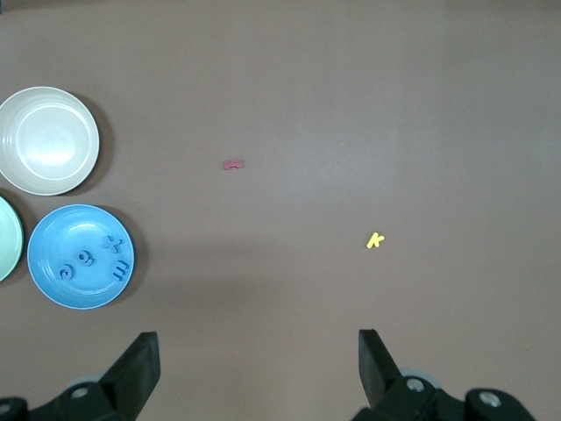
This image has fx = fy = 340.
Query: distance camera point (30,386)
Give it in centimeters.
Result: approximately 66.5 centimetres
Query: Determine whether point (427,387) is located at a distance greater than 17 centimetres from the camera. Answer yes or no.
Result: no
Query: Depth reading at point (158,126)? Give it in centimeters.
Result: approximately 64.3 centimetres
Query: Length of the straight line joining point (23,324) and point (49,187)? Give it in centimeters.
Result: approximately 27.8 centimetres
Query: Any idea how far point (162,354) is from point (248,163)? Give it in centimeters.
Result: approximately 41.1 centimetres
Query: Give me the depth of point (49,187). Give it in centimeters.
Result: approximately 63.4 centimetres
Query: Please give distance of point (30,386) from point (427,387). Give it in centimeters.
Result: approximately 83.3 centimetres
